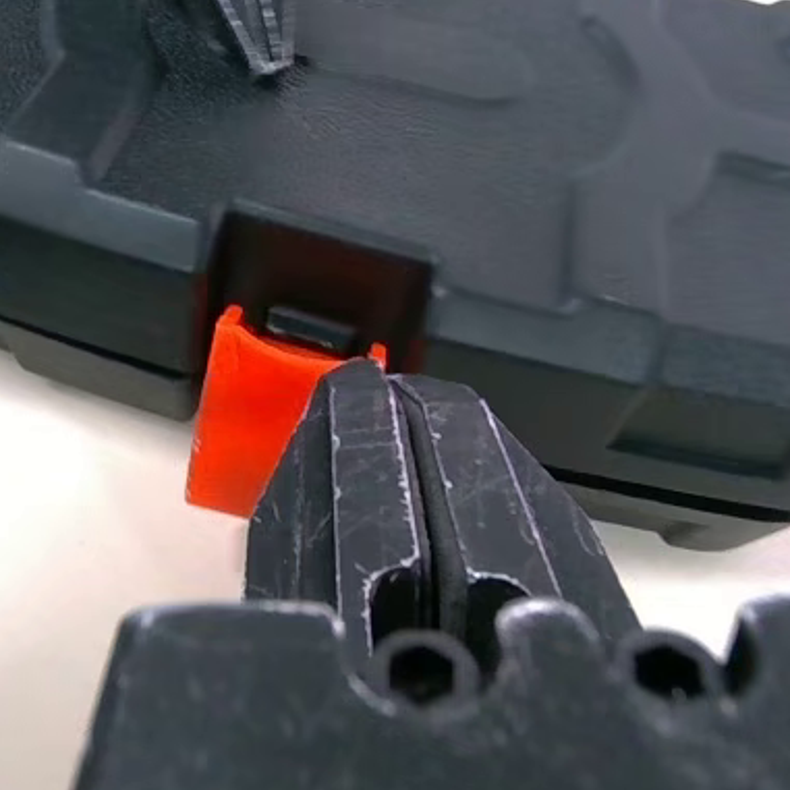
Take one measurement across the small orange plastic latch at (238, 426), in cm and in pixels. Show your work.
Physical span ≈ 2.9 cm
Opposite edges: (200, 504), (280, 343)
Span in pixels = √((280 - 200)² + (504 - 343)²) = 180 px
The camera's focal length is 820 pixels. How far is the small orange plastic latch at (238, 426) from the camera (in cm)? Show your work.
Distance = focal length · physical span / span in pixels = 820 · 2.9 / 180 = 13.2 cm
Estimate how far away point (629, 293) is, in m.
0.139
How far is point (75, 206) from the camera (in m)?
0.133
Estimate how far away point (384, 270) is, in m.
0.134
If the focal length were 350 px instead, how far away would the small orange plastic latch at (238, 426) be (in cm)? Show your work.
Distance = focal length · physical span / span in pixels = 350 · 2.9 / 180 = 5.6 cm
